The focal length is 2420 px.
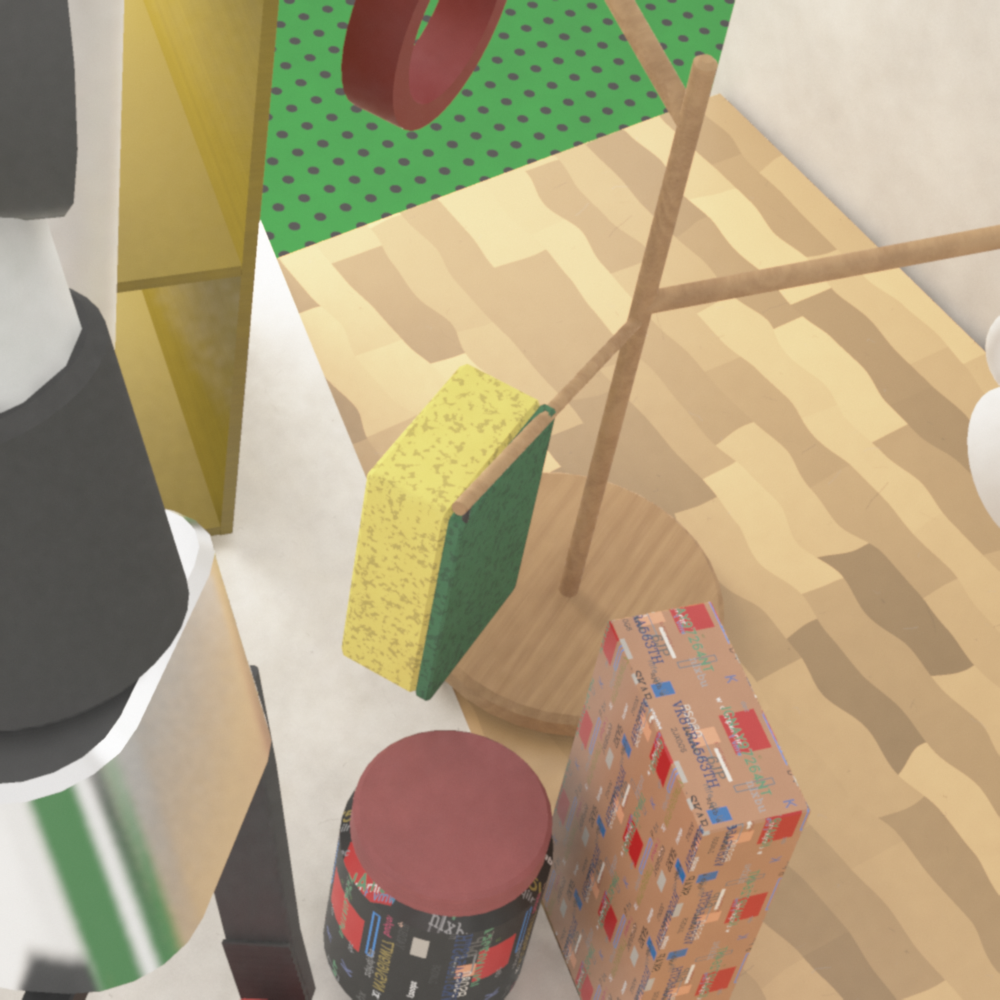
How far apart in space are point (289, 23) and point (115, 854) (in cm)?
206.6

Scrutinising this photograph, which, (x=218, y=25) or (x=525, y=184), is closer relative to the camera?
(x=218, y=25)

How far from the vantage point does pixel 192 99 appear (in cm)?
98.0

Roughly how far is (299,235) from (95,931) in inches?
71.38

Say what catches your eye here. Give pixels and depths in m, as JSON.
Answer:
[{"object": "box", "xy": [669, 815], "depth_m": 0.821}, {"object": "jar", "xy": [438, 871], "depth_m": 0.860}]

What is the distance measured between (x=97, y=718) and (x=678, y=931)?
40.1 centimetres

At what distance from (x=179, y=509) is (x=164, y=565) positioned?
0.583 m

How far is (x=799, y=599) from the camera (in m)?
1.095

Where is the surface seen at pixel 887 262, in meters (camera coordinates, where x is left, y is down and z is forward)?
(-0.145, -0.089, 0.906)

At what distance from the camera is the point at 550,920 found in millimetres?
966

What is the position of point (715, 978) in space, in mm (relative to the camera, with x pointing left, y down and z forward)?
(-79, 175, 886)

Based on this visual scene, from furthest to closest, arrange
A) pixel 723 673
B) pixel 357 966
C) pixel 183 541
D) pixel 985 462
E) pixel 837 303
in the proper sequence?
1. pixel 837 303
2. pixel 985 462
3. pixel 357 966
4. pixel 723 673
5. pixel 183 541

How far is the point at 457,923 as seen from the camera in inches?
34.14

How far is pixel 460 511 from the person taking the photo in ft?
2.658

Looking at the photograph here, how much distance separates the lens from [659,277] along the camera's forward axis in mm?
910

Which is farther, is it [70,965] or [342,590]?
[342,590]

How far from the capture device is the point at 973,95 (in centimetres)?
116.2

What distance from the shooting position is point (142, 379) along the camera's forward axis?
111.6 cm
